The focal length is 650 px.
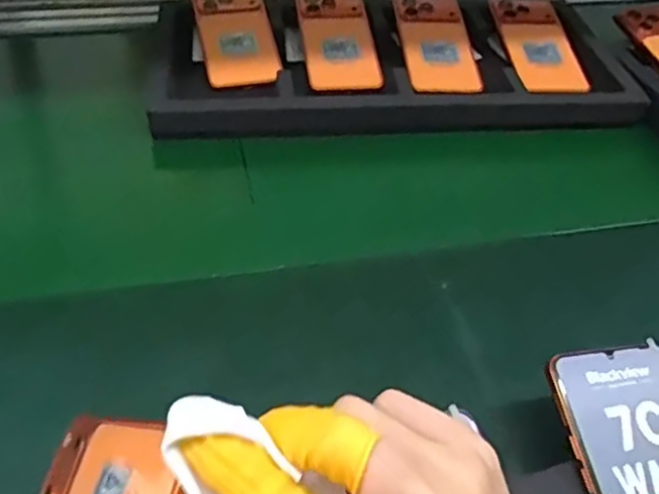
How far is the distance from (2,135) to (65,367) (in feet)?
3.329

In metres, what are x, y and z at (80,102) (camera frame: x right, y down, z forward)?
(-0.474, -0.275, 1.235)

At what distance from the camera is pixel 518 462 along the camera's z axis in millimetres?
387

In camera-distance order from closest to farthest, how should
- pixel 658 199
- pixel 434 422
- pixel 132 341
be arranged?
pixel 434 422 < pixel 132 341 < pixel 658 199

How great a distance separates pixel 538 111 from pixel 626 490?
375 millimetres

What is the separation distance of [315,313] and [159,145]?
24.0cm

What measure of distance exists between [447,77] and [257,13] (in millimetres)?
210

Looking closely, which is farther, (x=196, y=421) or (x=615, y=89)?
(x=615, y=89)

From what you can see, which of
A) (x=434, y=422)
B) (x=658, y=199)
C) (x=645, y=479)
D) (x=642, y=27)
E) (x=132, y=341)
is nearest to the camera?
(x=434, y=422)

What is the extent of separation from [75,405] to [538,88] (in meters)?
0.512

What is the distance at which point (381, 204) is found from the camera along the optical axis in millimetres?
653

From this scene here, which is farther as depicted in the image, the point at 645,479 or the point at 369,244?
the point at 369,244

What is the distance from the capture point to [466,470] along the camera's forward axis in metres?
0.212

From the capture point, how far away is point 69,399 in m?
0.375

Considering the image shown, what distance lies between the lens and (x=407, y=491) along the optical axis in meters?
0.188

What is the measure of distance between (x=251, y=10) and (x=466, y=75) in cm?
23.3

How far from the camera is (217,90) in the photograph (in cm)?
62.0

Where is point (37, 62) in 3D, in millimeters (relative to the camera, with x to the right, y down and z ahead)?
(-536, -340, 1192)

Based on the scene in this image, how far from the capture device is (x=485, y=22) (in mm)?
696

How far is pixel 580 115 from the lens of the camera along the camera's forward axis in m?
0.605

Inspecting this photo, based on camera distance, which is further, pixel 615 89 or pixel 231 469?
pixel 615 89

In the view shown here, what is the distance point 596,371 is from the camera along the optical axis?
1.190 ft

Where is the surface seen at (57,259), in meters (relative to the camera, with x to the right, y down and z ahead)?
(-0.564, 0.026, 1.347)
